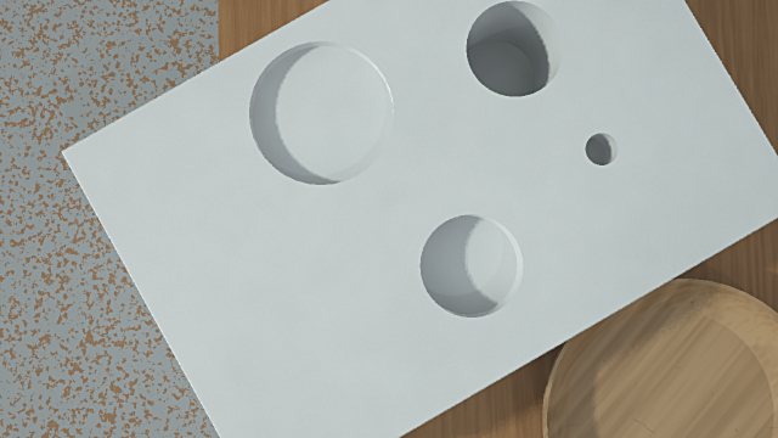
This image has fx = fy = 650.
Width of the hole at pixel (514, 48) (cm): 3 centimeters
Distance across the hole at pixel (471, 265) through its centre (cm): 4 centimeters
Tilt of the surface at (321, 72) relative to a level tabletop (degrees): 0°
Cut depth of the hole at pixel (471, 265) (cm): 1 centimeter
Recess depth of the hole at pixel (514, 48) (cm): 4 centimeters
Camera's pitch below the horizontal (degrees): 88°
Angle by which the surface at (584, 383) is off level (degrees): 0°
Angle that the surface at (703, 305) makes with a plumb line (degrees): 58°
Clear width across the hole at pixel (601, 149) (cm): 1 centimeter
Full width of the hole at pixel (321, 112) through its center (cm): 5 centimeters
